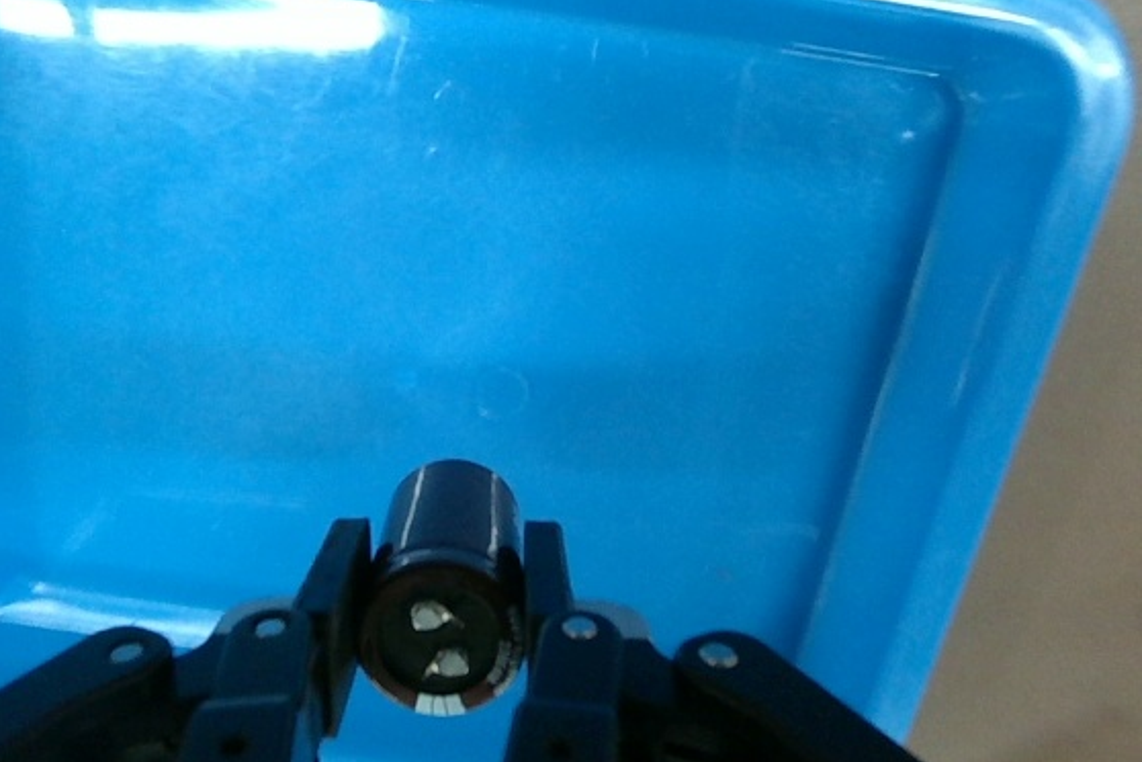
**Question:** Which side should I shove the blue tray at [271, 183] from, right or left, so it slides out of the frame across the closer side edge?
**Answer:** Right.

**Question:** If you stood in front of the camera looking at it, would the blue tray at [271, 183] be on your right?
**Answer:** Yes.

